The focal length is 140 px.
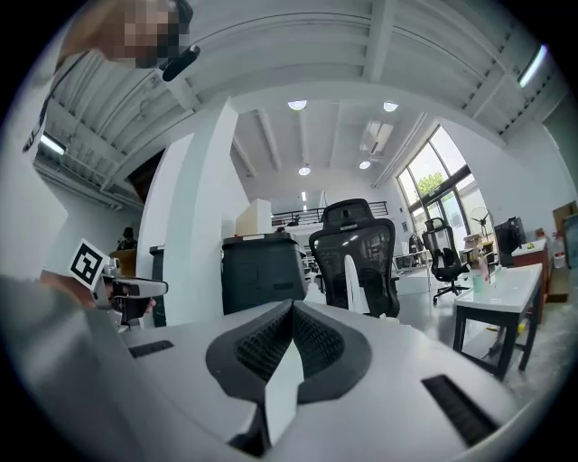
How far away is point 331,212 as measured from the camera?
841mm

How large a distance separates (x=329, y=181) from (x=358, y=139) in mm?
2431

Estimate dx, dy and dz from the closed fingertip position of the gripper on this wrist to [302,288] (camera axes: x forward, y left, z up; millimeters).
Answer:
(713, -78, -301)

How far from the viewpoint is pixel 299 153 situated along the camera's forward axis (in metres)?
5.83

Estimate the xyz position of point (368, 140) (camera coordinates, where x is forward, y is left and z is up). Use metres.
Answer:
(4.361, -3.037, 3.617)

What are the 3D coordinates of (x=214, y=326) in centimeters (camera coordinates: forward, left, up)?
(6.0, 4.2, -5.1)

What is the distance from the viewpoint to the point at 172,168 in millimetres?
1245

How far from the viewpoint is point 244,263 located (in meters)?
0.83

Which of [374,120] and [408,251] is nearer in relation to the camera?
[408,251]

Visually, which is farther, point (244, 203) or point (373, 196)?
point (373, 196)

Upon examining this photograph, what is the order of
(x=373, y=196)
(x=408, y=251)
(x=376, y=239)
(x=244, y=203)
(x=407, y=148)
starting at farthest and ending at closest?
(x=373, y=196), (x=407, y=148), (x=244, y=203), (x=408, y=251), (x=376, y=239)

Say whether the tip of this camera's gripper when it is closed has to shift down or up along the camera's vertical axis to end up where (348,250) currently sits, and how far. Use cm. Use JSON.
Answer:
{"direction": "down", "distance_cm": 5.9}

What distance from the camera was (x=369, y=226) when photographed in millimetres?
720

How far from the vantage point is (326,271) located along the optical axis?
2.817 feet

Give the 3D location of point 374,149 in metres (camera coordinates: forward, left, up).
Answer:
(4.361, -3.212, 3.223)

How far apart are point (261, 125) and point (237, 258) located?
549.7 centimetres

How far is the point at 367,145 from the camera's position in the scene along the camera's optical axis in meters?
4.59

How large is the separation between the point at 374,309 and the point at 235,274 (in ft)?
2.89

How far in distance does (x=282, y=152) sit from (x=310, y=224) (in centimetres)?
358.1

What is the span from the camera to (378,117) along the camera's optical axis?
12.246ft

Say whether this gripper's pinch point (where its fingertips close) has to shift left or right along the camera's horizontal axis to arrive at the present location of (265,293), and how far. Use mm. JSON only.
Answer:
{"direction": "left", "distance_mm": 148}

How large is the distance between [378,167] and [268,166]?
18.298 ft

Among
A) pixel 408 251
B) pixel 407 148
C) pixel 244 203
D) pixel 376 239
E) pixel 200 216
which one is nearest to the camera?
pixel 200 216

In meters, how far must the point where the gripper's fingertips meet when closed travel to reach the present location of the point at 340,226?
0.74

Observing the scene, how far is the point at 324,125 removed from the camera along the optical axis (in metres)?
4.45

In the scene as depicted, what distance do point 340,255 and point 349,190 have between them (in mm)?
6736

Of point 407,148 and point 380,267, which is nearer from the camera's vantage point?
point 380,267
